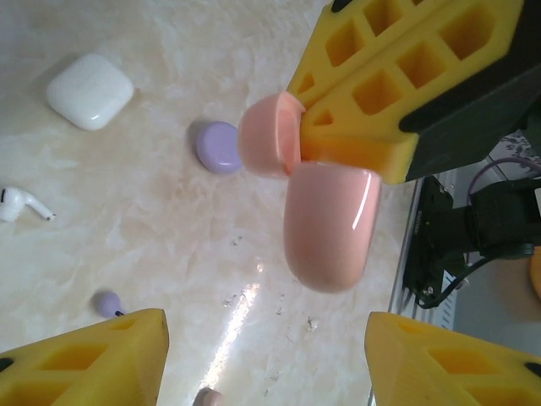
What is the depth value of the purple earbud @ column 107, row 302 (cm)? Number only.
22.6
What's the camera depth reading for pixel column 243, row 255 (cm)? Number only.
30.5
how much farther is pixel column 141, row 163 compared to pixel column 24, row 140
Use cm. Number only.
4.4
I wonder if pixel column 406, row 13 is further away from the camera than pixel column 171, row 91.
Nope
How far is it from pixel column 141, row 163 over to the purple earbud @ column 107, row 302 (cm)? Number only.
11.1
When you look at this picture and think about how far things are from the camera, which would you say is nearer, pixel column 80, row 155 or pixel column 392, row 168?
pixel column 392, row 168
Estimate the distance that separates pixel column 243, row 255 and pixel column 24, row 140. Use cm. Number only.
18.9
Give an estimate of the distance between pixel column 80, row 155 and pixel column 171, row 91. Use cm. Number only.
10.2
